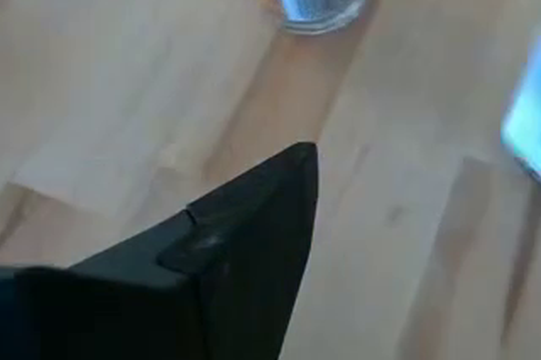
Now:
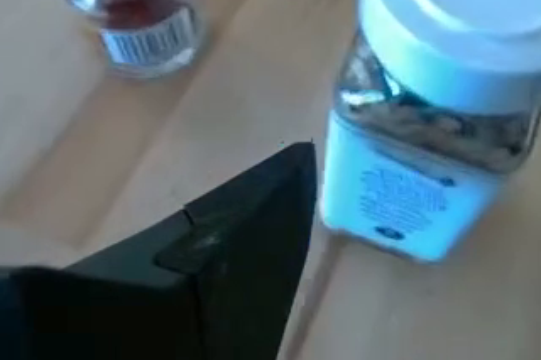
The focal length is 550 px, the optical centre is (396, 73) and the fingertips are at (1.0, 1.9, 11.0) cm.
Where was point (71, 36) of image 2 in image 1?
out of view
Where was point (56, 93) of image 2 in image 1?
[235, 54]
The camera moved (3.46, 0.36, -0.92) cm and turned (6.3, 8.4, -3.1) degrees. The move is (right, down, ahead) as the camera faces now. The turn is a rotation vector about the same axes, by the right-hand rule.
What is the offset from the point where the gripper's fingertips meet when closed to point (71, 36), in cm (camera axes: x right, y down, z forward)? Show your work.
Match in image 1: out of view, so can't triangulate
Depth ≈ 20.1 cm
Right of the camera = (x - centre x) · depth / focal length = (71 - 396) · 20.1 / 550 = -11.9 cm
Down from the camera = (y - centre y) · depth / focal length = (36 - 73) · 20.1 / 550 = -1.4 cm
From the fingertips = (right, down, depth) - fingertips = (-11.9, -1.4, 20.1) - (1.0, 1.9, 11.0) = (-12.9, -3.3, 9.1) cm
Between the fingers? no
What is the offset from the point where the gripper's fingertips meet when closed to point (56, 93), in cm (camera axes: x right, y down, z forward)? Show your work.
Match in image 1: (235, 54)
Lens distortion: small
Without the rotation = (235, 54) rotated by (-6.3, -8.4, 3.1) degrees = (142, 104)
Shift in x = 142 - 56 = 86 px
Pixels from centre = 142 - 396 = -254 px
Depth = (focal length · move right - pixels from centre · move ahead) / shift = (550 · 3.46 - (-254) · (-0.92)) / 86 = (1903 - 233.68) / 86 = 1669.32 / 86 = 19.4 cm
Right of the camera = (x - centre x) · depth / focal length = (56 - 396) · 19.4 / 550 = -12.0 cm
Down from the camera = (y - centre y) · depth / focal length = (93 - 73) · 19.4 / 550 = 0.7 cm
From the fingertips = (right, down, depth) - fingertips = (-12.0, 0.7, 19.4) - (1.0, 1.9, 11.0) = (-13.0, -1.2, 8.4) cm
Between the fingers? no
